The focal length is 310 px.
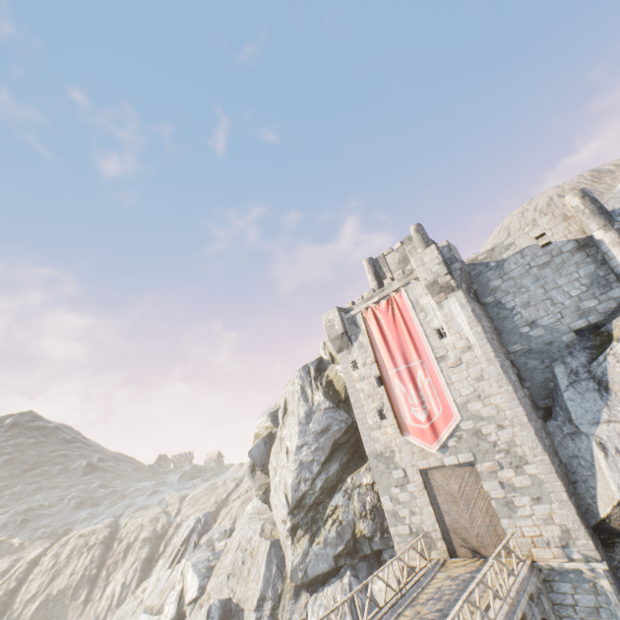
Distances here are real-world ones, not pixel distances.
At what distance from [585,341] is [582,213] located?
6.35 metres

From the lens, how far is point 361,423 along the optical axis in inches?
775

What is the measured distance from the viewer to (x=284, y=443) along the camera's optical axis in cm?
2514

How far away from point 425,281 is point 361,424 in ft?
31.2

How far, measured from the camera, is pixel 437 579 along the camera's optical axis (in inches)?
540

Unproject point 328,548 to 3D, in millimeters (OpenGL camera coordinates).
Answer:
(1167, -15203, -20069)

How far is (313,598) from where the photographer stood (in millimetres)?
19616

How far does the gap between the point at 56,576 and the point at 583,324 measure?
63.3m

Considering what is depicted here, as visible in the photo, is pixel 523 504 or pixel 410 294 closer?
pixel 523 504

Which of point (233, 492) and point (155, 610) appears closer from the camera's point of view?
point (155, 610)

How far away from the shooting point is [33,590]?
129 ft

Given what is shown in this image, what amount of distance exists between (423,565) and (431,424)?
20.5 feet

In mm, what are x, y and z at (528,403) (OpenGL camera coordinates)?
(10556, -4545, -15242)

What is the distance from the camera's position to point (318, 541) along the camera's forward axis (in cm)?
2046

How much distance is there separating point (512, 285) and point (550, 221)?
376cm

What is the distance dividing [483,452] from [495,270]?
10.0m

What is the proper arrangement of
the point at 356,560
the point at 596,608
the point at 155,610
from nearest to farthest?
the point at 596,608
the point at 356,560
the point at 155,610

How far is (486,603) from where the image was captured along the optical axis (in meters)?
10.9

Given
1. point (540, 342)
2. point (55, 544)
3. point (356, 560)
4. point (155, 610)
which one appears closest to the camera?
point (540, 342)

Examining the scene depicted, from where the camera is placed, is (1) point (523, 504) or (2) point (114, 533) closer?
(1) point (523, 504)

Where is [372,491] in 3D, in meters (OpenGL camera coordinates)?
(3.97, -11.53, -20.00)

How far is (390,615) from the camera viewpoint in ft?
38.8

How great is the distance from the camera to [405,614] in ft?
38.4
